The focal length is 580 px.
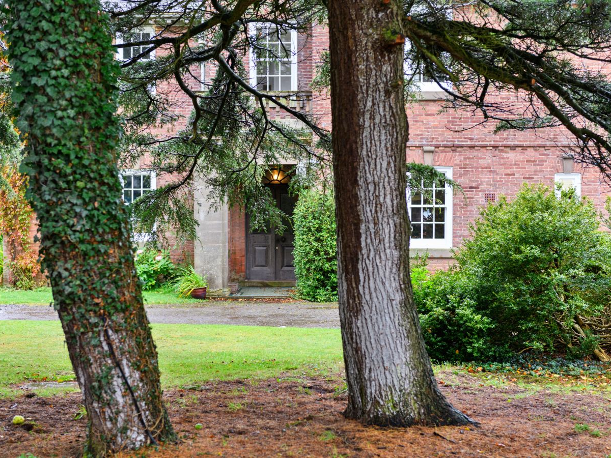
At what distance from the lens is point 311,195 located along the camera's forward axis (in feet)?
46.3

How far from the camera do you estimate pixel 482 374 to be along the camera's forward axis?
6.99 m

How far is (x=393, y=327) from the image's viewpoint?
4.37m

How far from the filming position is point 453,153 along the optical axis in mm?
14345

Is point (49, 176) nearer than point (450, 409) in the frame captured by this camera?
Yes

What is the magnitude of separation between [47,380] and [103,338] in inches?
144

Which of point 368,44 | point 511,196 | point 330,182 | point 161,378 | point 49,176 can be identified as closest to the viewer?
point 49,176

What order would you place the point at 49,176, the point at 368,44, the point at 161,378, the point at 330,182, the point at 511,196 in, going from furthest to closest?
the point at 511,196
the point at 330,182
the point at 161,378
the point at 368,44
the point at 49,176

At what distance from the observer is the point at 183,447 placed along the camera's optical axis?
12.9 feet

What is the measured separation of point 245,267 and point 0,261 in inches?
263

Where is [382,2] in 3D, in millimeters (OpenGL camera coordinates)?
(581, 1703, -4369)

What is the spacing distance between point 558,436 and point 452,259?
33.1 ft

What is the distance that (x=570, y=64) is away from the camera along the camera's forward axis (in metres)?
5.78

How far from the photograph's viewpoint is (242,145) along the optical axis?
8.60m

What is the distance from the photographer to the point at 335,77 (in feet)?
14.9

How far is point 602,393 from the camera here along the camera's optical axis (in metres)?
6.36

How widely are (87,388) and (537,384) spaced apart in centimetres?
509

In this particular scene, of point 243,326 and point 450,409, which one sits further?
point 243,326

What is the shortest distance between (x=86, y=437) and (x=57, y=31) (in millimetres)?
2607

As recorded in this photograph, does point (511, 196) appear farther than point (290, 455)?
Yes

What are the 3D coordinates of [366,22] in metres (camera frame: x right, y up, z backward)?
(0.46, 1.56, -4.38)

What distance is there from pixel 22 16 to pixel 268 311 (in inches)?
374

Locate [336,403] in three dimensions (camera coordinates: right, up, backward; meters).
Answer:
(0.29, -1.61, -5.35)
